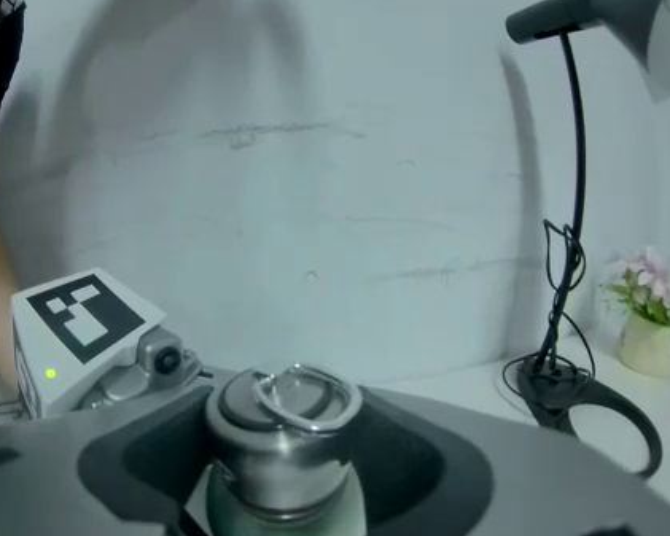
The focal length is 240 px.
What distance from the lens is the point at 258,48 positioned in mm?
199

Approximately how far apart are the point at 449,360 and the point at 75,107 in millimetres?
587

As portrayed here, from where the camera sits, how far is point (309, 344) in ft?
0.87

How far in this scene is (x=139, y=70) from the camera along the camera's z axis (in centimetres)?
16.7

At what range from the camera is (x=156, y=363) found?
10.7cm

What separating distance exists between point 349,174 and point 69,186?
32.8cm

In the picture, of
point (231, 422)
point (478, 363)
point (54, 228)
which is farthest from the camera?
point (478, 363)

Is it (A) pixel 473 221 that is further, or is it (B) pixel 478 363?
(B) pixel 478 363

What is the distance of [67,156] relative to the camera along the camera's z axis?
15.7 cm

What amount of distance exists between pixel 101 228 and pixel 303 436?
29.0 centimetres

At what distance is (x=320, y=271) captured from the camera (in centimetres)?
25.4

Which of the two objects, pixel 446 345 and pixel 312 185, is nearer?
pixel 312 185

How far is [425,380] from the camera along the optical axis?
31.0cm

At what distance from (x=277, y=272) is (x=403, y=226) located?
5.75 inches

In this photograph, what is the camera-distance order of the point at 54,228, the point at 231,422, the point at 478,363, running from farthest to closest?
the point at 478,363
the point at 54,228
the point at 231,422

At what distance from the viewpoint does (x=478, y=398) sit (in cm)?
26.6

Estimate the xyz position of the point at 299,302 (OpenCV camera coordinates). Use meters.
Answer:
(-0.037, 0.038, 0.254)

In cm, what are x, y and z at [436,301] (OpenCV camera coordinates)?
(12.6, 4.0, 29.6)

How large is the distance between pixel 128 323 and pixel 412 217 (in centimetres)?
28.0

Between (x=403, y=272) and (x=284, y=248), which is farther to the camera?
(x=403, y=272)

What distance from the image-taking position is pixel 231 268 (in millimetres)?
231

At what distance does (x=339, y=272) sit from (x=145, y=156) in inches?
9.65

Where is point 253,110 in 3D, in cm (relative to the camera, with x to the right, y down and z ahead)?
(-7.6, -16.3, 21.0)
